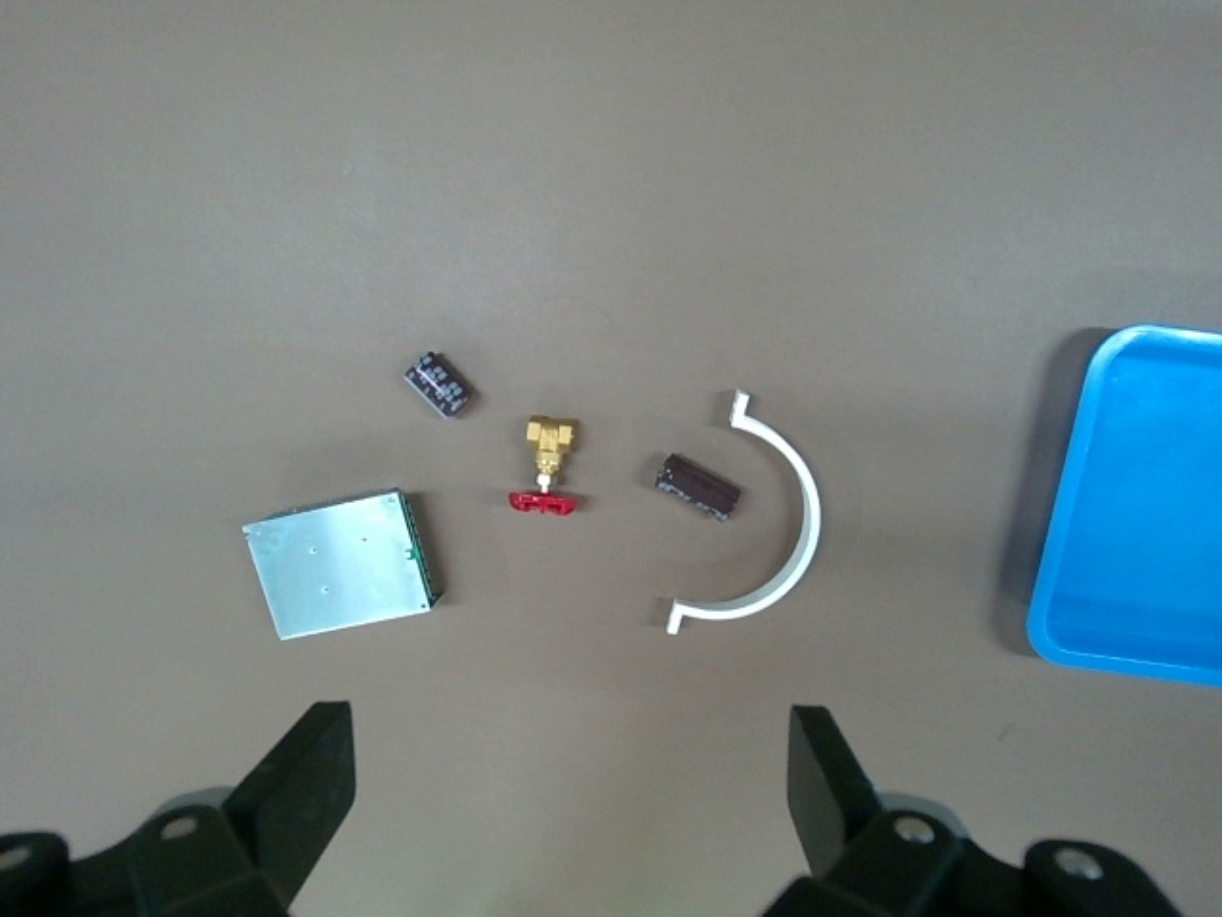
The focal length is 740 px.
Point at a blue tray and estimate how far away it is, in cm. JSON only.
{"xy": [1127, 600], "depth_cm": 58.8}
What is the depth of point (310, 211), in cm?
56.5
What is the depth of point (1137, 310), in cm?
54.9
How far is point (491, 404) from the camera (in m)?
0.586
